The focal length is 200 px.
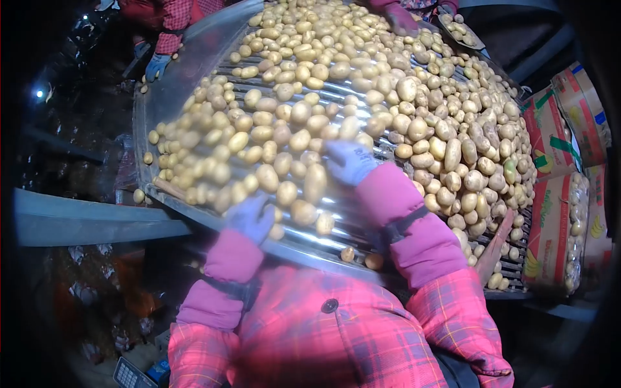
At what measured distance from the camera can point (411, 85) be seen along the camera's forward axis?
410mm

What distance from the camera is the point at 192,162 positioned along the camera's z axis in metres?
0.438

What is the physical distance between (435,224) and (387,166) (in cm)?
11.6

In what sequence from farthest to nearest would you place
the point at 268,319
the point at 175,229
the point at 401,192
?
the point at 175,229, the point at 401,192, the point at 268,319

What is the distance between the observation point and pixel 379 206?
0.292 m

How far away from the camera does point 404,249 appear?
26.9 cm

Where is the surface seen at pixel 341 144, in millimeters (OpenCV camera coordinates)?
(46, -93, 377)

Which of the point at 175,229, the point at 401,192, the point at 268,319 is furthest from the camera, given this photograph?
the point at 175,229

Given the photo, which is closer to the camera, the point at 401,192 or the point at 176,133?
the point at 401,192

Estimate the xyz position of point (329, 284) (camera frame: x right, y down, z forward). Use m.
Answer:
(0.014, 0.114, 0.230)

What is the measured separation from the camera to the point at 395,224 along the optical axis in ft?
0.953

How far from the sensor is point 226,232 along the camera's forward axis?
34.2 cm

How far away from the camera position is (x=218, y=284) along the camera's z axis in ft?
0.922

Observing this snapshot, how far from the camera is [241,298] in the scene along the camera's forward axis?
1.007ft

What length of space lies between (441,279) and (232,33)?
0.939m

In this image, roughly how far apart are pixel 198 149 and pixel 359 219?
43.1cm

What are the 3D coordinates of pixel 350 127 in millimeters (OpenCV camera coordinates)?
(74, -149, 431)

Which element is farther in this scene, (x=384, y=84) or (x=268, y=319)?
(x=384, y=84)

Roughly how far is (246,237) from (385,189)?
254 millimetres

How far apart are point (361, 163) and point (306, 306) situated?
9.36 inches

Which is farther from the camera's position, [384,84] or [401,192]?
[384,84]

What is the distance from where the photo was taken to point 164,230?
0.378 metres

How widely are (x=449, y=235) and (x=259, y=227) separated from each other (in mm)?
334
